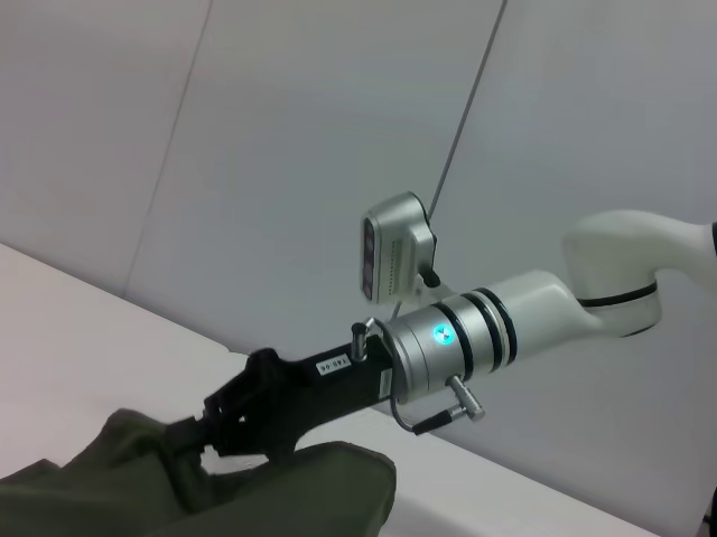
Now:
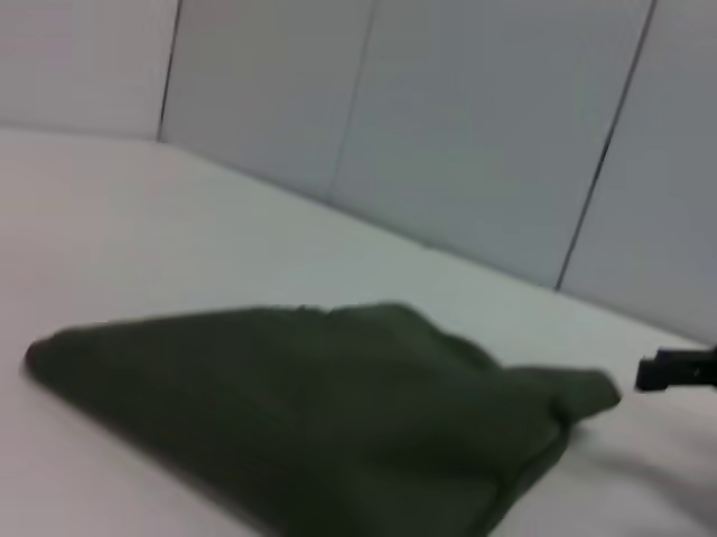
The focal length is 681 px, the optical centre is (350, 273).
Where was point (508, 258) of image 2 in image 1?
hidden
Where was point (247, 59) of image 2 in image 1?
[31, 128]
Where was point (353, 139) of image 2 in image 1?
[153, 227]
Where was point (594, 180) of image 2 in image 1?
hidden
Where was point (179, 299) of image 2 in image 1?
out of view
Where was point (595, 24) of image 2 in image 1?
[404, 139]
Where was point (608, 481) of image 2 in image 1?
out of view
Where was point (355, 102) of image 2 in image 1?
[157, 188]
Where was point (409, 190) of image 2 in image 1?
[214, 288]
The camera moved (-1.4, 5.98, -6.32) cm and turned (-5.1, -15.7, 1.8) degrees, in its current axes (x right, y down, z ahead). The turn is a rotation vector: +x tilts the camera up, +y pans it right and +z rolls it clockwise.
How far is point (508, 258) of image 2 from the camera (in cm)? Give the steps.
Match in image 1: hidden, so can't triangulate
Depth by eye ≈ 93.6 cm
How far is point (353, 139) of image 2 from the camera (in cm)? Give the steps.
Match in image 1: (153, 227)
Lens distortion: small
With the camera's turn undone = (153, 227) rotated by (5.1, 15.7, -1.8) degrees = (342, 171)
Disparity in y = 171 - 139 = 32 px
Pixels from centre = 171 - 273 = -102 px
Depth = (focal length * move down - pixels from centre * move ahead) / disparity = (681 * 5.98 - (-102) * (-6.32)) / 32 = (4072.38 - 644.64) / 32 = 3427.74 / 32 = 107.1 cm
